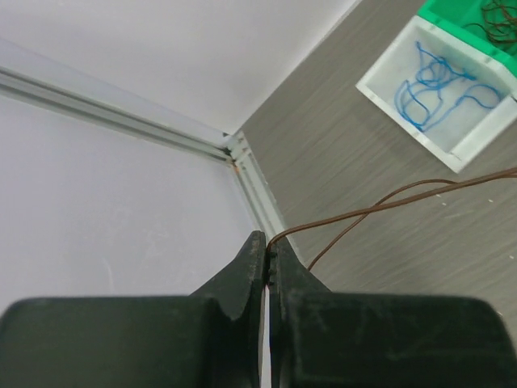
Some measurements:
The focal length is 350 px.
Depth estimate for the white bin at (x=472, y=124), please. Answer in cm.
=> 47.1
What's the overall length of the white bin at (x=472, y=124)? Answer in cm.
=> 18.5
